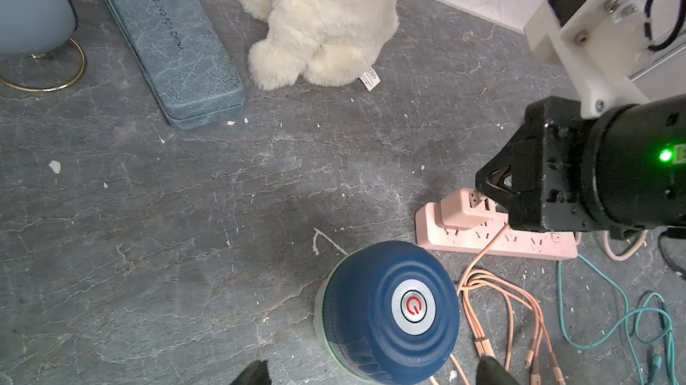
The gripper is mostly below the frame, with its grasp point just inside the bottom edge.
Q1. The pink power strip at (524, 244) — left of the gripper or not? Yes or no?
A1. No

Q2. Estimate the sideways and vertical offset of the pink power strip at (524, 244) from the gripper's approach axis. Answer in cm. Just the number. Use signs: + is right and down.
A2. 18.2, 9.3

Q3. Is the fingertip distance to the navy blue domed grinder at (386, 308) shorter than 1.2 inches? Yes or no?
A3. No

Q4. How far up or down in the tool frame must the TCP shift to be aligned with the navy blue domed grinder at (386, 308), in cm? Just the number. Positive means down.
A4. 2.8

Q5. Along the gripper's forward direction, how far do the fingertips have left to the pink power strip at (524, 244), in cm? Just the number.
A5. 22.7

